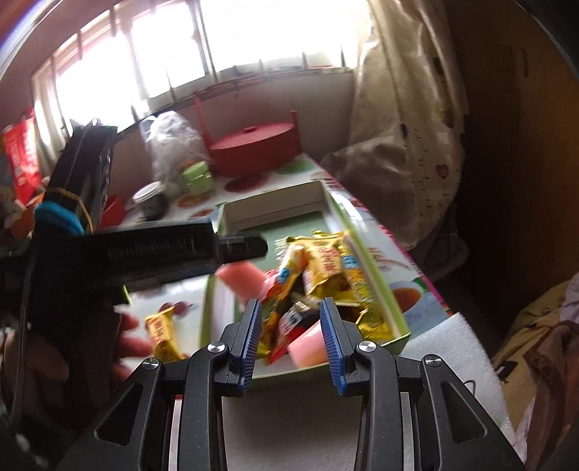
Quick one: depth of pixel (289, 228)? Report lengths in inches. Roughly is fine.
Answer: 11
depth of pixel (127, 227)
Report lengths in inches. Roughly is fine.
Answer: 3
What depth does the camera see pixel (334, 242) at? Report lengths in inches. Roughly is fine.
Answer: 8
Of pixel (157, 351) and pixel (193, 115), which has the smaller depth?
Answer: pixel (157, 351)
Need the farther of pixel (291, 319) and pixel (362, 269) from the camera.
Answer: pixel (362, 269)
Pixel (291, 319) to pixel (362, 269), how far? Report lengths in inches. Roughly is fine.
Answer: 3
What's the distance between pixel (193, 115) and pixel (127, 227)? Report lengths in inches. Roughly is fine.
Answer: 25
